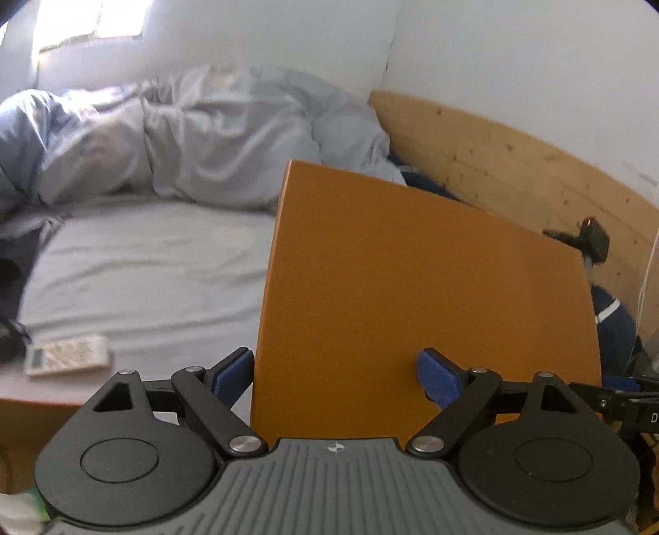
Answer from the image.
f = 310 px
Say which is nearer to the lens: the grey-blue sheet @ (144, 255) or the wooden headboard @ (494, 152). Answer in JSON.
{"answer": "grey-blue sheet"}
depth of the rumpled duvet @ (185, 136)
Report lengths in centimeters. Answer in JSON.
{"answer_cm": 65.2}
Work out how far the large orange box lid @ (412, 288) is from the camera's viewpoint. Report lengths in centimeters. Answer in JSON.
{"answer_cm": 15.9}
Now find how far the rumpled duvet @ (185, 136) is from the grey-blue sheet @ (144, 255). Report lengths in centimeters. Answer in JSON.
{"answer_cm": 37.3}
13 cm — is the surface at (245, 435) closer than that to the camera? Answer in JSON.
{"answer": true}
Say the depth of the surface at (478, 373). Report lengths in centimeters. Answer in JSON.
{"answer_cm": 9.8}
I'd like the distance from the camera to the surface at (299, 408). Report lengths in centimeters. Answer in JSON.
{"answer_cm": 12.7}
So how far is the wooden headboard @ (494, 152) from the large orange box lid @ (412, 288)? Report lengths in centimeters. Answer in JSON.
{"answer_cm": 91.7}
